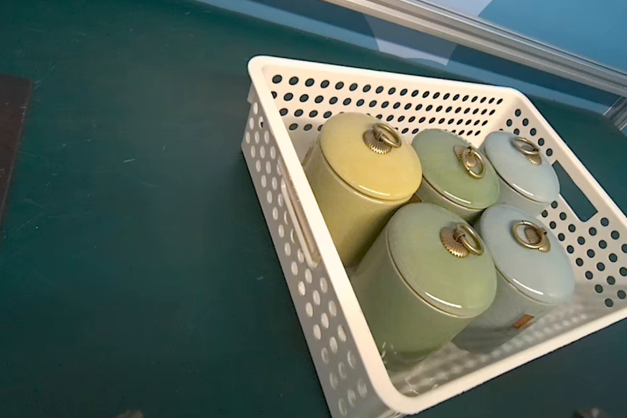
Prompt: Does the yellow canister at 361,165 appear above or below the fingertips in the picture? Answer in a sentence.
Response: The yellow canister at 361,165 appears above the fingertips in the picture.

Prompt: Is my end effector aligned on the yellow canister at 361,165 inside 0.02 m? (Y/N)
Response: N.

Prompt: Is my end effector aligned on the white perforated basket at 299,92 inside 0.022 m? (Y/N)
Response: N.

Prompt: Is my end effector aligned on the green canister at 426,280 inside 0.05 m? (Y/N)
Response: N.

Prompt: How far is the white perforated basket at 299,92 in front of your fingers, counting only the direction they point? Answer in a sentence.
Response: Moving straight along its axis, the tool tip reaches the level of the white perforated basket at 299,92 after 28.9 cm.

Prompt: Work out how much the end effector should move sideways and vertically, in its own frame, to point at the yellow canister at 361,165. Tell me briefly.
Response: It's 0.1 cm to the right and 3.9 cm down.

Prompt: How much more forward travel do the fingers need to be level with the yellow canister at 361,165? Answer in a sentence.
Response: In the pointing direction, the distance still to close between the jaws and the yellow canister at 361,165 is 19.1 cm.

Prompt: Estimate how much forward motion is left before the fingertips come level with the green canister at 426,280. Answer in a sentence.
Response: The gripper's remaining advance to be level with the green canister at 426,280 is 13.3 cm.

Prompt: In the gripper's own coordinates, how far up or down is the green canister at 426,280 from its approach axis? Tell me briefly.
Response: The gripper should go 7.7 cm down.

